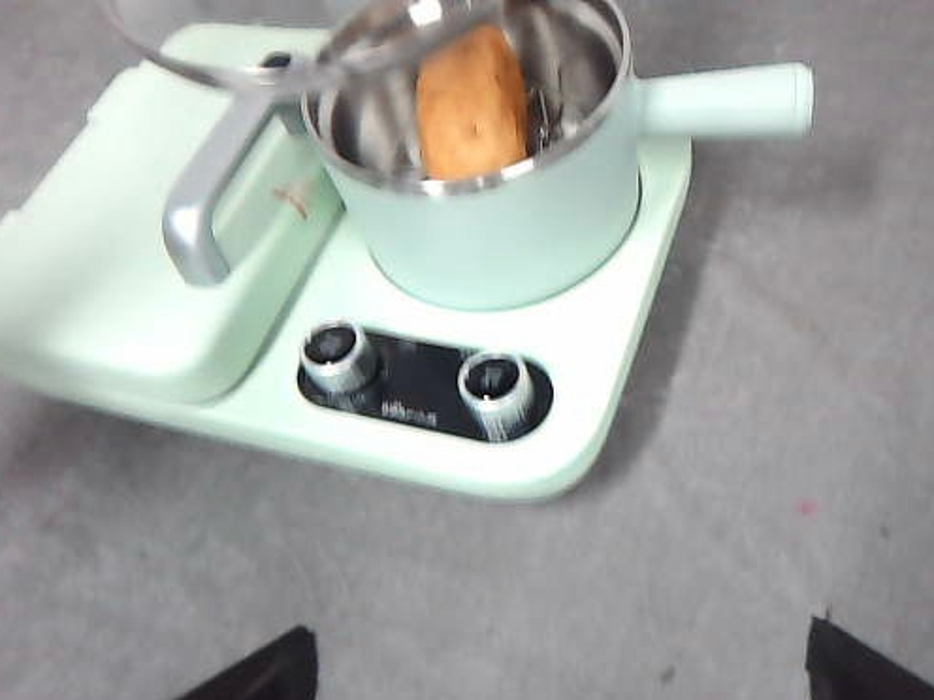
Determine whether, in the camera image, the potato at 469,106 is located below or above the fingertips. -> above
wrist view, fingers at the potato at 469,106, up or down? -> up
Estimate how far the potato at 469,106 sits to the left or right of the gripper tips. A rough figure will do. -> left 4 centimeters
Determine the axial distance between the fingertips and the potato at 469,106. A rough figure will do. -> 31 centimeters
